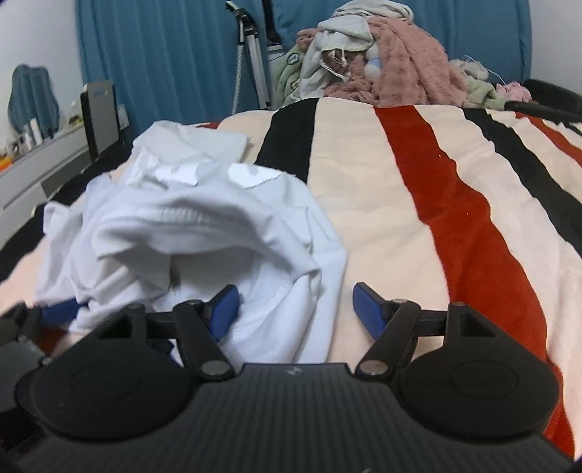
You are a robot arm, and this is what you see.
In this picture, how far from the camera is point <405, 276>? Answer in a sentence. In this image, the depth of point <405, 276> is roughly 0.185 meters.
Which has more distance from the camera: point <118, 47> or point <248, 124>? Answer in a sentence. Of point <248, 124> and point <118, 47>, the one farther from the camera is point <118, 47>.
depth of point <304, 259>
Answer in a sentence. Point <304, 259> is at a depth of 0.135 meters.
